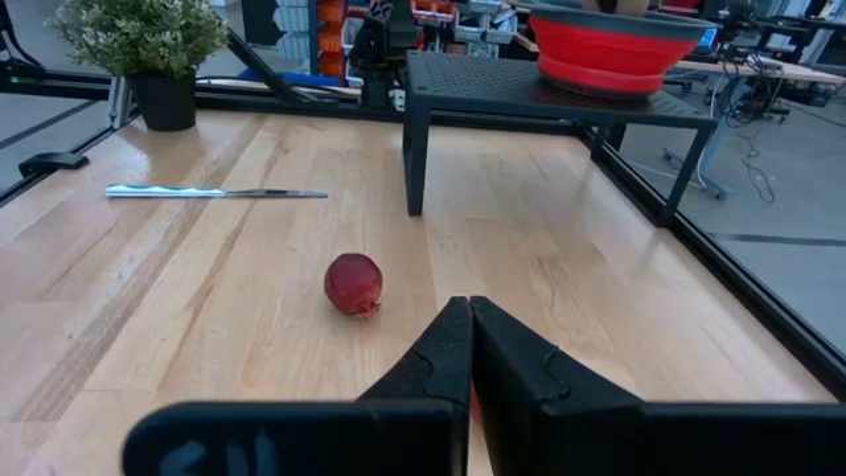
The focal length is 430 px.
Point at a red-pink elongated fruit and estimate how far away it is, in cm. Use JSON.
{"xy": [353, 275], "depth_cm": 32.9}
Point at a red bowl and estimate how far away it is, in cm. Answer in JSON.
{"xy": [610, 53], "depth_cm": 41.9}
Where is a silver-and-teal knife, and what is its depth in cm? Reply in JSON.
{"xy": [119, 191], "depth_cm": 45.0}
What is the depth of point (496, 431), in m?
0.078
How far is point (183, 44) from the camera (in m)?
0.529
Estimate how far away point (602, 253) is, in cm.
46.1
